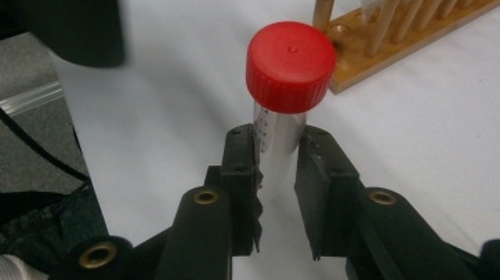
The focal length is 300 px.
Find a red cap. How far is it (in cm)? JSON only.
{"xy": [290, 50], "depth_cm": 5.6}
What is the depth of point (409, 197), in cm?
20.6
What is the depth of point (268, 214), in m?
0.204
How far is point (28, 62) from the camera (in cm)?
124.1
